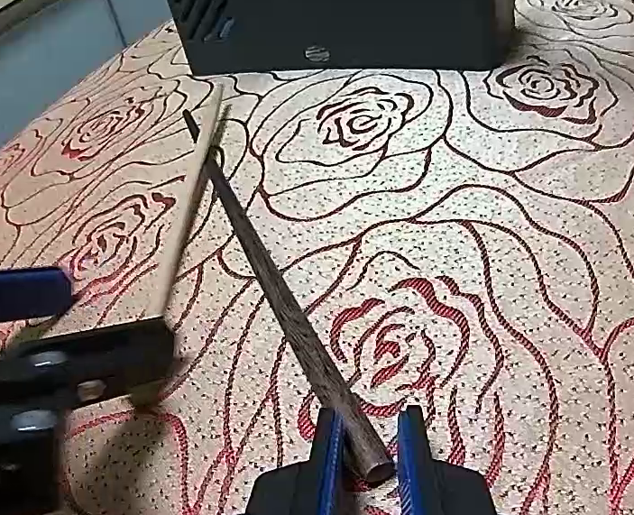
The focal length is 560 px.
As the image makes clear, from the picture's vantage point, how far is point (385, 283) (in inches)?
6.70

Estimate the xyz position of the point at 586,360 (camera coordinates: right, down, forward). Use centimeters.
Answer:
(7.0, 2.6, 13.1)

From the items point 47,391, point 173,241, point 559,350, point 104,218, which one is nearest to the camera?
point 47,391

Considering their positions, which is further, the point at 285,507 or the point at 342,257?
the point at 342,257

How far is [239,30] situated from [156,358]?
0.798ft

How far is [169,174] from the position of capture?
0.259 metres

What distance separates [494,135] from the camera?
0.222 metres

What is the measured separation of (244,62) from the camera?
1.119 feet

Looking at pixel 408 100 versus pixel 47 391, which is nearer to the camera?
pixel 47 391

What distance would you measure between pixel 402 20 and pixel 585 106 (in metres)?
0.108

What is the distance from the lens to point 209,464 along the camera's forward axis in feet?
0.442

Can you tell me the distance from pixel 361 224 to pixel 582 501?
120 millimetres

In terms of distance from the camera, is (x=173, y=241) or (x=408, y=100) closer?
(x=173, y=241)

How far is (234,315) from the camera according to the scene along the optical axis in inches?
6.88

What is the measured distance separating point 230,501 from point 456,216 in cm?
11.8

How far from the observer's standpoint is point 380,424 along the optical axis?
0.436ft

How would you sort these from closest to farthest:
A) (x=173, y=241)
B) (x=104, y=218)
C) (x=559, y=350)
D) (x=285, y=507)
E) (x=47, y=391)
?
1. (x=285, y=507)
2. (x=47, y=391)
3. (x=559, y=350)
4. (x=173, y=241)
5. (x=104, y=218)

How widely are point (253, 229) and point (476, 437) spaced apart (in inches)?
4.57

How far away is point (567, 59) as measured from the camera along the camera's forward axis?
0.890ft

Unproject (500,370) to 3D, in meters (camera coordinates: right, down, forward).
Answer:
(0.047, 0.029, 0.136)

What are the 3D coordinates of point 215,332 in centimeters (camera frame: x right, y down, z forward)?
(-3.2, 2.3, 17.1)

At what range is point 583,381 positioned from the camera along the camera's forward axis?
12.7 cm

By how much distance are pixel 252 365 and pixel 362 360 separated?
32mm
